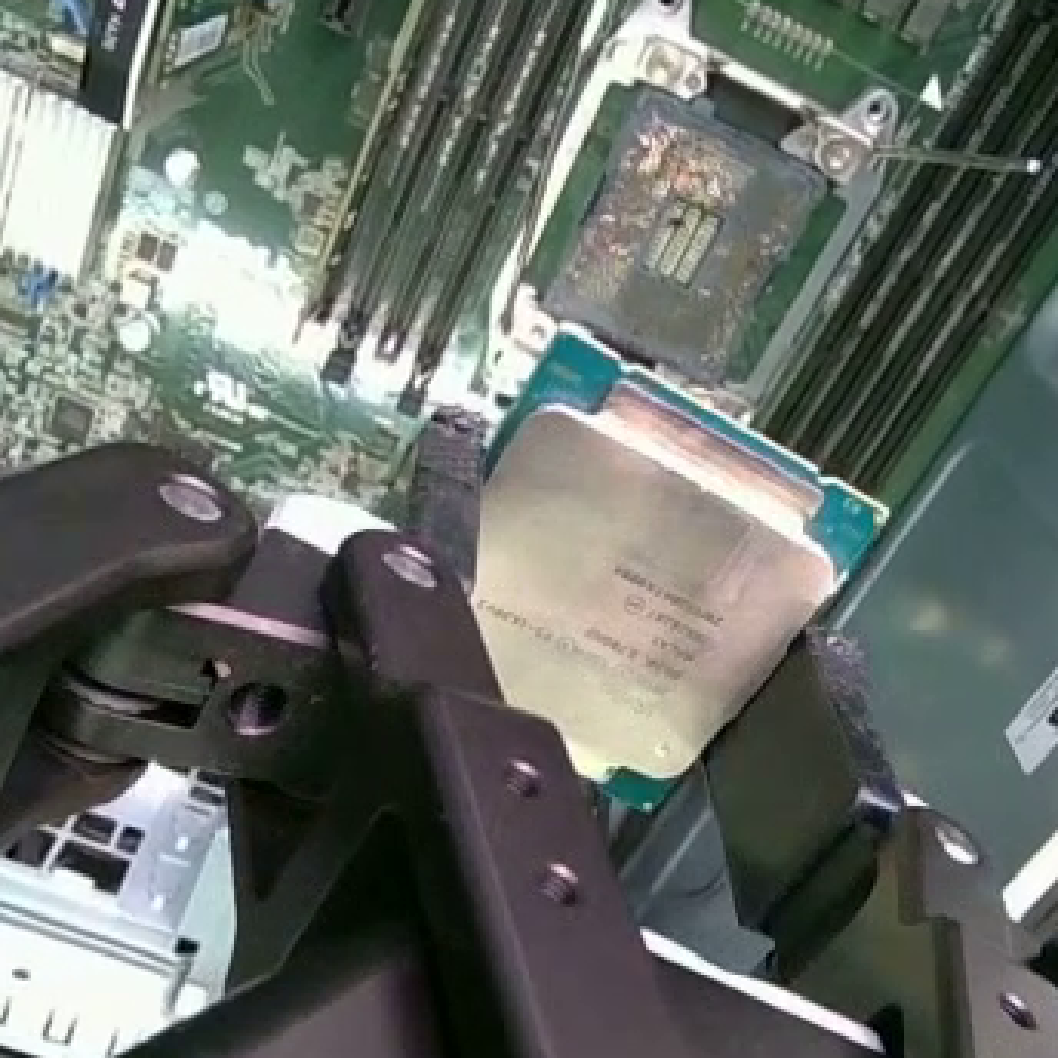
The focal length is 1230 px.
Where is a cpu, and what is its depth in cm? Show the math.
Pixel: (656, 592)
Edges: (480, 489), (775, 666)
Size in pixels = √((775 − 480)² + (666 − 489)²) = 344 px
Real size ≈ 4.2 cm
Distance from the camera = focal length × real size ÷ size in pixels = 1230 × 4.2 ÷ 344 = 15.0 cm
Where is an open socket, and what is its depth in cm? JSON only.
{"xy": [687, 222], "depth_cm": 30.3}
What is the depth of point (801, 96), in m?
0.287
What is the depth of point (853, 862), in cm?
12.3
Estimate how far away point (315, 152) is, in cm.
29.8
